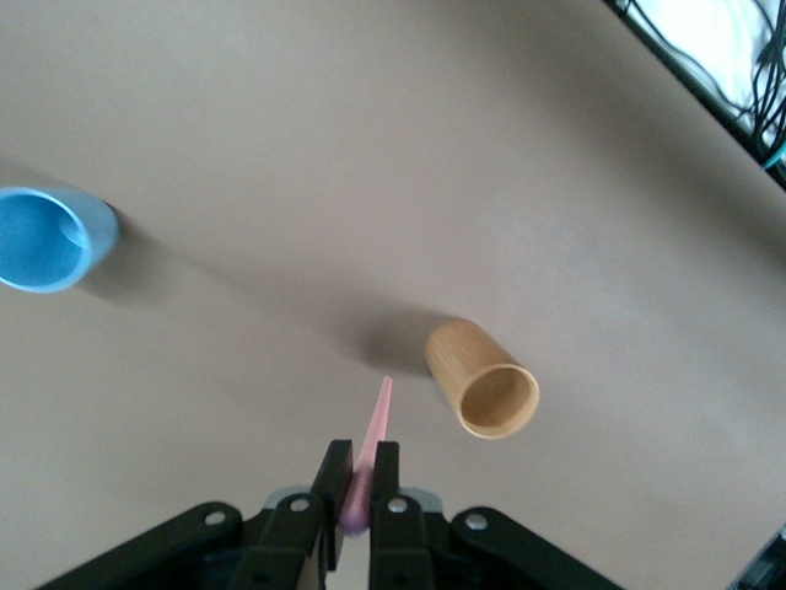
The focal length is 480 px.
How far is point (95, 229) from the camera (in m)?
0.39
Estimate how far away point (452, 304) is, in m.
0.55
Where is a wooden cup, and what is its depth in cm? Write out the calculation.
Location: (493, 393)
Edges: (431, 334), (522, 425)
Apparent size = sqrt((522 - 431)^2 + (425 - 334)^2) = 129 px
Physical size: about 14.3 cm
Depth = focal length * physical size / apparent size = 480 * 14.3 / 129 = 53.2 cm
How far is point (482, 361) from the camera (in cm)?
45.2
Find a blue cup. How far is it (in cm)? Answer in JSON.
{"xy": [58, 232], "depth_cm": 44.6}
